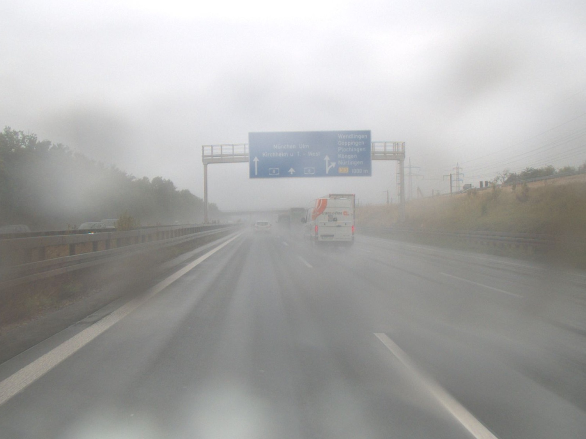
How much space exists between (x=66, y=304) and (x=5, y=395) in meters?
5.81

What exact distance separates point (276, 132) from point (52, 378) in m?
61.6

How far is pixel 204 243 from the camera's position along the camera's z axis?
66.2m

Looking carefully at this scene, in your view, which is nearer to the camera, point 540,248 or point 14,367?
point 14,367

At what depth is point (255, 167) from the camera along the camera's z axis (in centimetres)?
6668

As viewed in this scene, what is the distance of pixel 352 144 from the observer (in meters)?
67.1

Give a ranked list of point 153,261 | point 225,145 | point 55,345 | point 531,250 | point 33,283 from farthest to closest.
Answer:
point 225,145, point 531,250, point 153,261, point 33,283, point 55,345

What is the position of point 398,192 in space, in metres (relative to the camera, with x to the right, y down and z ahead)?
(11.11, -2.69, 66.66)

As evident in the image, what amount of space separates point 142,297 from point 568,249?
20.1 meters

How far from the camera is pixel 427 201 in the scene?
66.2 m

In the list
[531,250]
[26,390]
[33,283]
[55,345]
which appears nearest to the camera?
[26,390]

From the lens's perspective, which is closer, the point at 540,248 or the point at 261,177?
the point at 540,248

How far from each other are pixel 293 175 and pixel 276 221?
16.3 feet

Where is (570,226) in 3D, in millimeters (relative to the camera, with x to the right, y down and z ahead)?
(14109, 316, 32477)

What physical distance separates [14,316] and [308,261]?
189 ft

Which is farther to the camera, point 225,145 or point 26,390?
point 225,145

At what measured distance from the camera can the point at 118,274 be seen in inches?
625

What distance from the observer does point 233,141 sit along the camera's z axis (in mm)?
66271

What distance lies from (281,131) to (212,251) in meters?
14.1

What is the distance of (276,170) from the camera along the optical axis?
6678cm

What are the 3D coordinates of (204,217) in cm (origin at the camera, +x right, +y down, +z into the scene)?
(-930, -14, 6622)

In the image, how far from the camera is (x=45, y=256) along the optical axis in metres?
12.0

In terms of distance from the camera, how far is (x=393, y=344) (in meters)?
7.77
